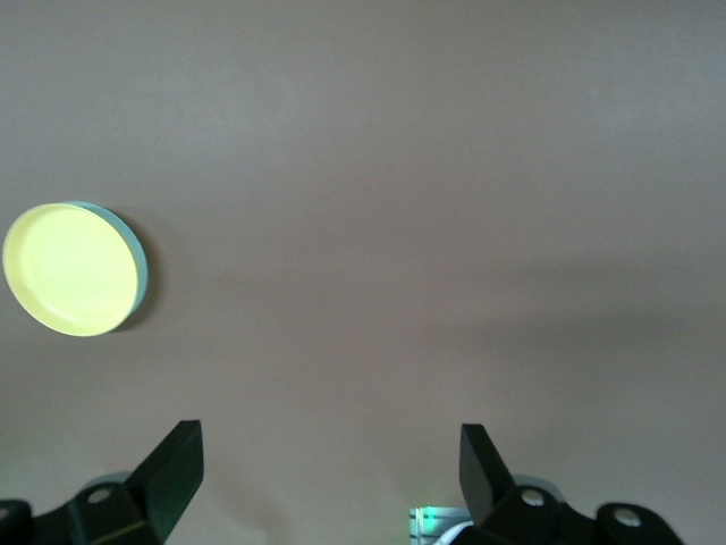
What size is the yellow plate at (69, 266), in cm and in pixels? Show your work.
True span ≈ 18.9 cm
Edge pixels: (19, 218), (121, 320)
Span in pixels = √((121 - 19)² + (320 - 218)²) = 144 px
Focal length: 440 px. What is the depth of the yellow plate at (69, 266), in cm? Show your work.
Depth = focal length · true span / span in pixels = 440 · 18.9 / 144 = 57.8 cm
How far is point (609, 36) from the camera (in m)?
0.52
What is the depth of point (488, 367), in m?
0.62
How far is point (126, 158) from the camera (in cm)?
59.1
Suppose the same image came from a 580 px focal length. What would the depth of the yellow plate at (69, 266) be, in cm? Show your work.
Depth = focal length · true span / span in pixels = 580 · 18.9 / 144 = 76.1 cm
